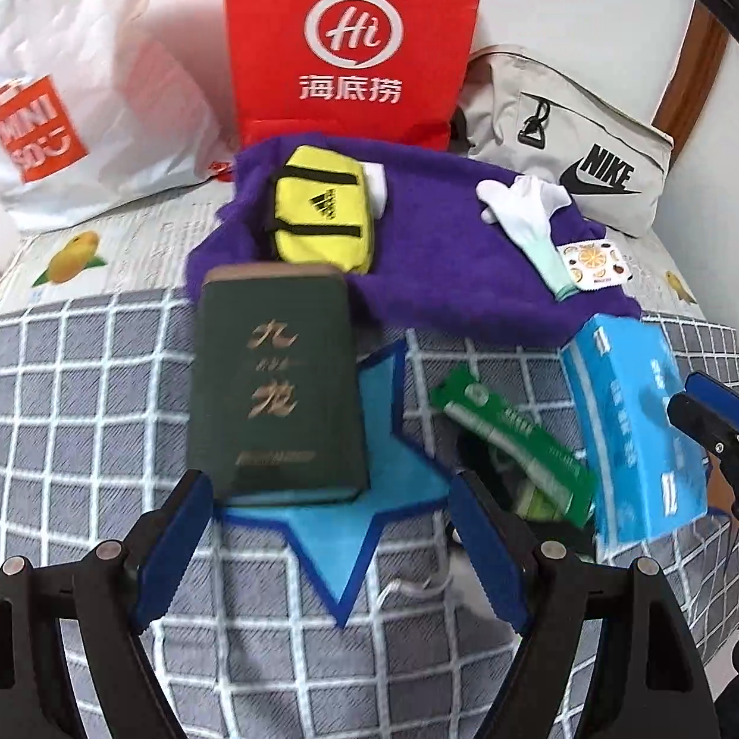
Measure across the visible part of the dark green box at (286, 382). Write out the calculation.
True size: about 7.7 cm
Edges: (189, 387), (358, 380)
Size in pixels = sqrt((358 - 189)^2 + (387 - 380)^2) = 169 px
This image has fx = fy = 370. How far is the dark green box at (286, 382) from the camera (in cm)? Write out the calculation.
Depth = focal length * true size / size in pixels = 370 * 7.7 / 169 = 16.9 cm
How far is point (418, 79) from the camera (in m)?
0.255
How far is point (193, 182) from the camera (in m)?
0.308
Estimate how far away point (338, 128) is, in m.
0.310
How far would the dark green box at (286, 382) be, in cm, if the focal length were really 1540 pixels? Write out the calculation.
Depth = focal length * true size / size in pixels = 1540 * 7.7 / 169 = 70.2 cm
